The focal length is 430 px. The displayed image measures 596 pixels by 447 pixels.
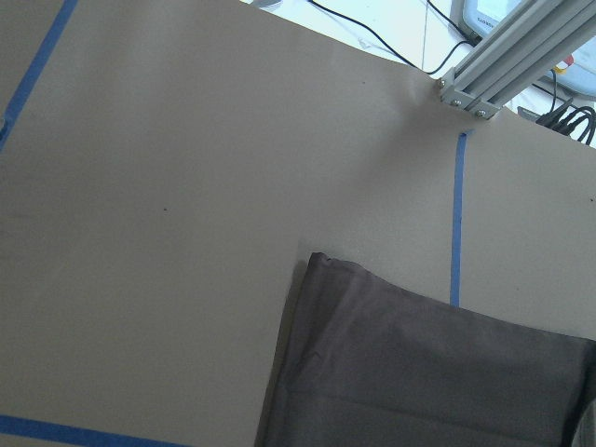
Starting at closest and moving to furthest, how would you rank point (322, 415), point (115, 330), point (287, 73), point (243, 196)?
1. point (115, 330)
2. point (322, 415)
3. point (243, 196)
4. point (287, 73)

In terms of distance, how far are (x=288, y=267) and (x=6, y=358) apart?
0.670ft

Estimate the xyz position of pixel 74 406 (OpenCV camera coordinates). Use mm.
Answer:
(-146, 118, 282)

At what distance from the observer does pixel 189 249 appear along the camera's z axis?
1.113 feet

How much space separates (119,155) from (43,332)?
0.14 metres

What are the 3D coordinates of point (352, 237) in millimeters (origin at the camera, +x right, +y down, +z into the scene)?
(49, 10, 390)

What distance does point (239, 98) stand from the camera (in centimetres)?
39.8

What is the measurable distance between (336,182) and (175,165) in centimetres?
14.4

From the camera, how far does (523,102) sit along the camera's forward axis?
0.69m

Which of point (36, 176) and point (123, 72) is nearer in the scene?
point (36, 176)

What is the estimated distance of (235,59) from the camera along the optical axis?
41.0cm

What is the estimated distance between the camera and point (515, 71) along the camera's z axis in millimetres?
417

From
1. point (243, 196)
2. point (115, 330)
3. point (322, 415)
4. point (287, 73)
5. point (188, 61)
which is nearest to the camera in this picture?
point (115, 330)

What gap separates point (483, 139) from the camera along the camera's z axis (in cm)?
48.2

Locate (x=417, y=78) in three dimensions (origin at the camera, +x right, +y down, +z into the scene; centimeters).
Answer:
(13.1, -16.2, 47.5)

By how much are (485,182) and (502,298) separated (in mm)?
125

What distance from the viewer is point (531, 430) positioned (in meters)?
0.38

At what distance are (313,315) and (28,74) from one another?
297 millimetres

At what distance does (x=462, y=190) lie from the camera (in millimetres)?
449

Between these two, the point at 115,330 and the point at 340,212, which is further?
the point at 340,212

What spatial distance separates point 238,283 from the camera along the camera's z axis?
0.34m

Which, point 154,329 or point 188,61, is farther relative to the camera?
point 188,61

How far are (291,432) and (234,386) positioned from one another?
5.4 centimetres
